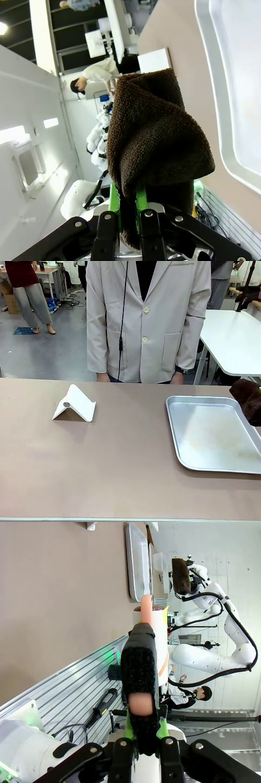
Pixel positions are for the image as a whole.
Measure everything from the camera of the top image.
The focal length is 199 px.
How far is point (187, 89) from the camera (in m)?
0.541
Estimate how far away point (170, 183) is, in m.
0.126
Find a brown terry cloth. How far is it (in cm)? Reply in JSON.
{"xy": [156, 136], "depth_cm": 12.3}
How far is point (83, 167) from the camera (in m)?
6.017
